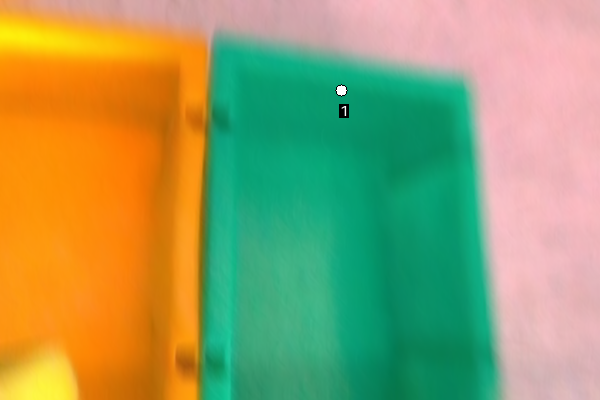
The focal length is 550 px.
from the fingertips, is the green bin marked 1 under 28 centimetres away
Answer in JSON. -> {"result": true}
